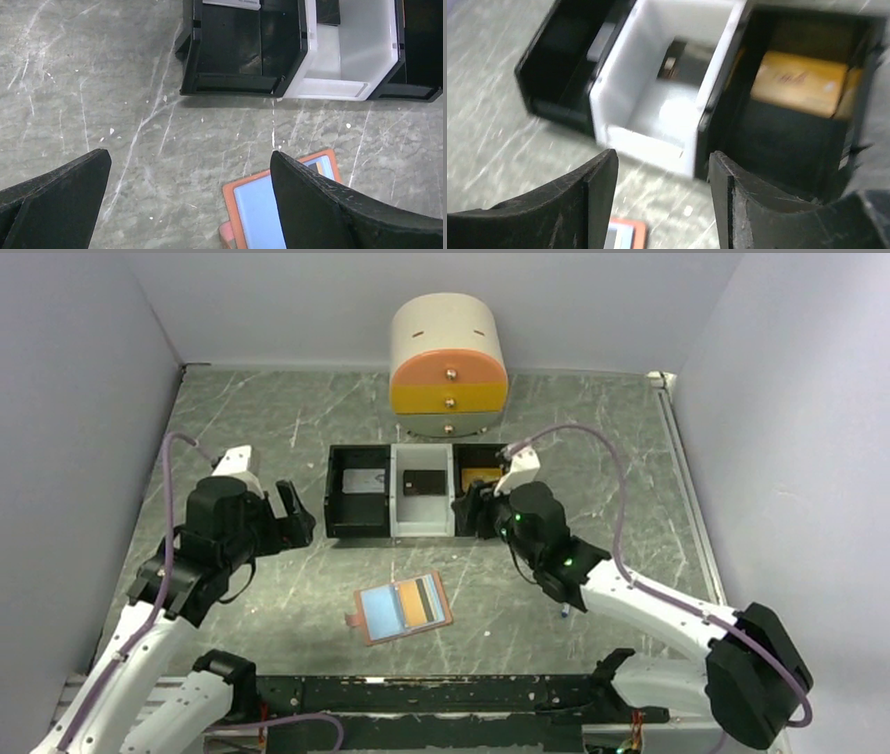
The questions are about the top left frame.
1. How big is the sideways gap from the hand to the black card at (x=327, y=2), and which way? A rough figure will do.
Right: 17 centimetres.
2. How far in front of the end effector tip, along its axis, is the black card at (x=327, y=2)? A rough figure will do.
30 centimetres.
